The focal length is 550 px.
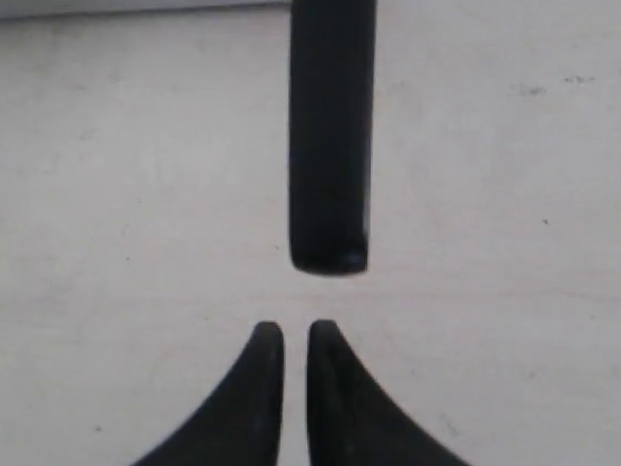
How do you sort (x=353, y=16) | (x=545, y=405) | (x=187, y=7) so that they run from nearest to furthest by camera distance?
(x=353, y=16), (x=545, y=405), (x=187, y=7)

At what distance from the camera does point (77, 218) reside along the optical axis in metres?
0.217

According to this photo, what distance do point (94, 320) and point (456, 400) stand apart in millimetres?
136

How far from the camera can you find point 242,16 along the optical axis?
21.2cm

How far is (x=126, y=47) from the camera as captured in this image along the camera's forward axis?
0.218 meters

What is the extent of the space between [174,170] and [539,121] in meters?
0.135

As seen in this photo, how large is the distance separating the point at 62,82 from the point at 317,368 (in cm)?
18.0

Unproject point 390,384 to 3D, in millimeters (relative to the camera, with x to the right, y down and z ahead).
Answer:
(27, 52, 195)

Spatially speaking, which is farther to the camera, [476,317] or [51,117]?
[51,117]

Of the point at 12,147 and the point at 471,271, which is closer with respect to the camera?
the point at 471,271

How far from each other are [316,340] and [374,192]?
0.334 feet

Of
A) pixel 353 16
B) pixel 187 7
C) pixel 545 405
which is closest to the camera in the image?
pixel 353 16

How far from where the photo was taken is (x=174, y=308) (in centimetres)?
20.8

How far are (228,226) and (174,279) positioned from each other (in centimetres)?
2.9

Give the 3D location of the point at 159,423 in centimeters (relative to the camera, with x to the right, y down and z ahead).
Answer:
(-5.6, 7.0, 20.6)

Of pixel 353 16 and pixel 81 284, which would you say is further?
pixel 81 284

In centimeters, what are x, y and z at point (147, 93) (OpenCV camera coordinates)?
(-6.5, -5.5, 21.6)

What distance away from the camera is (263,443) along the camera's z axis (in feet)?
0.252

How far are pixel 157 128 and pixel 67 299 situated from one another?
76 mm

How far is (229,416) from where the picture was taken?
0.081 m

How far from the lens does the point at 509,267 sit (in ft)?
0.628

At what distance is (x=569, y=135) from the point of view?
0.191 metres

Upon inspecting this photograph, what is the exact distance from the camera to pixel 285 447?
0.199 m
